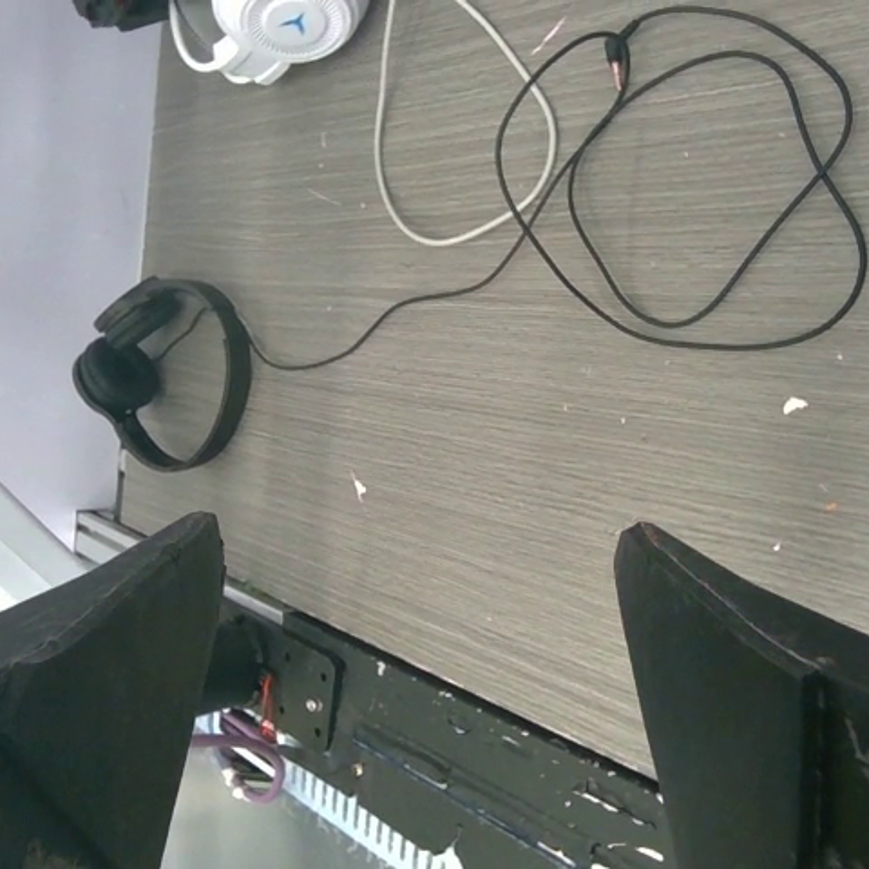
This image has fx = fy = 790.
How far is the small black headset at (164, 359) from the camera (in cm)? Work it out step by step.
Physical size ≈ 14.7 cm
Edge pixels: (116, 302), (230, 438)
Size in pixels = √((230 - 116)² + (438 - 302)²) = 177 px
Distance from the camera = focal length × physical size / size in pixels = 790 × 14.7 / 177 = 65.6 cm
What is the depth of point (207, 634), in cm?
14.0
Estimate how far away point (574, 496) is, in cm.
41.6
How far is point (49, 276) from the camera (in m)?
0.742
